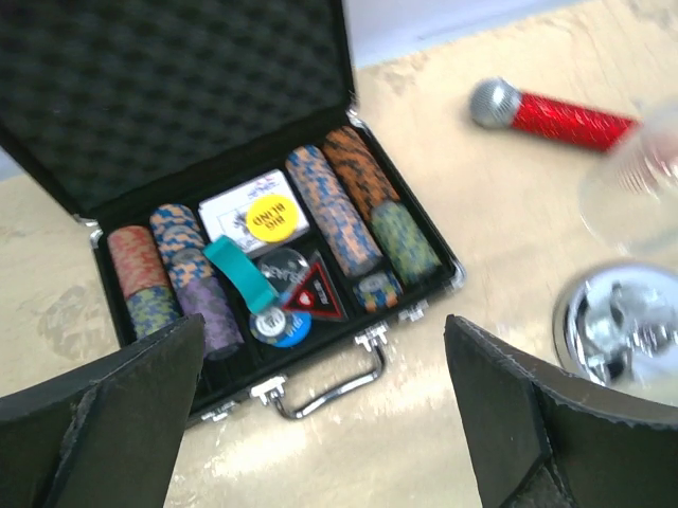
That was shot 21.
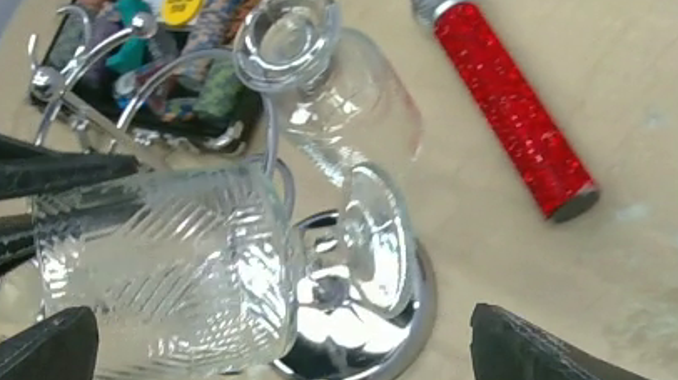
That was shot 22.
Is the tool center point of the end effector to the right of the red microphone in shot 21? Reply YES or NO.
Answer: NO
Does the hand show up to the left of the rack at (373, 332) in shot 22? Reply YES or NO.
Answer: YES
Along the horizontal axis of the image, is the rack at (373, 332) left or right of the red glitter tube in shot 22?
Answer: left
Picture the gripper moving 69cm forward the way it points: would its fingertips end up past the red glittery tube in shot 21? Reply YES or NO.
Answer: YES
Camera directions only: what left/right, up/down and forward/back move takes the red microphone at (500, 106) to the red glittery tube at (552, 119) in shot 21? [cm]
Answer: 5.5 to the right, 1.3 down and 0.0 back
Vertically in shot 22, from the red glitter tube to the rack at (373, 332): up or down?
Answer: down
